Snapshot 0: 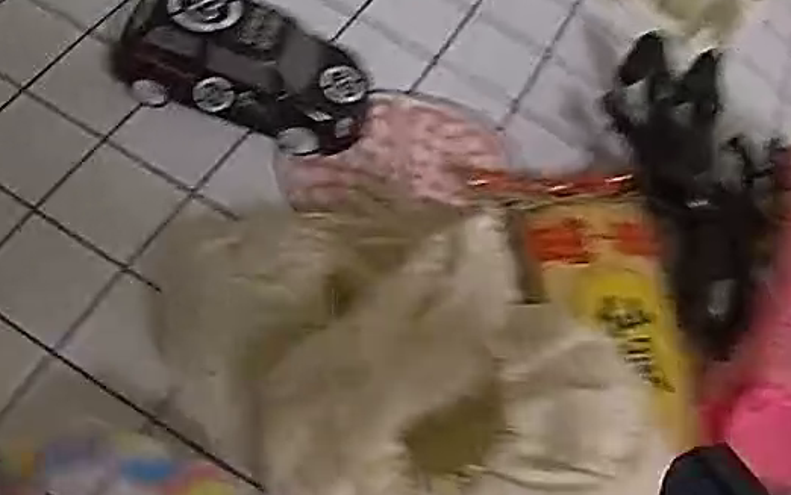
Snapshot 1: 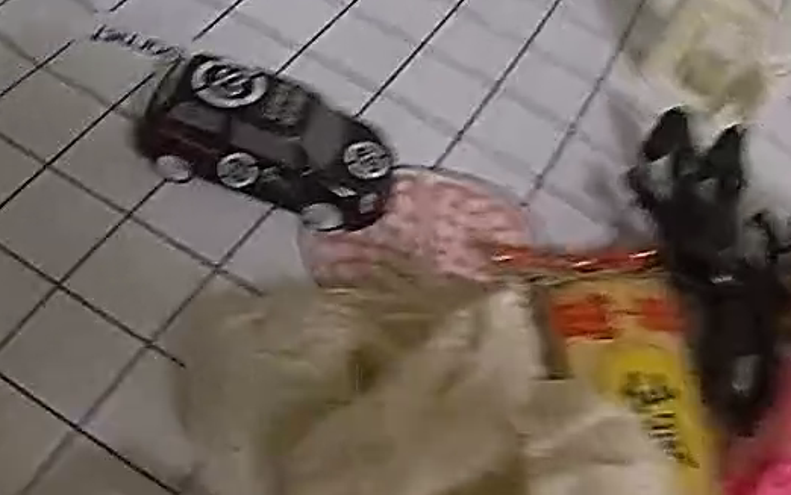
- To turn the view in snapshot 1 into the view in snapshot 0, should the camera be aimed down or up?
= down
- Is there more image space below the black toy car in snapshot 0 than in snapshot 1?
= yes
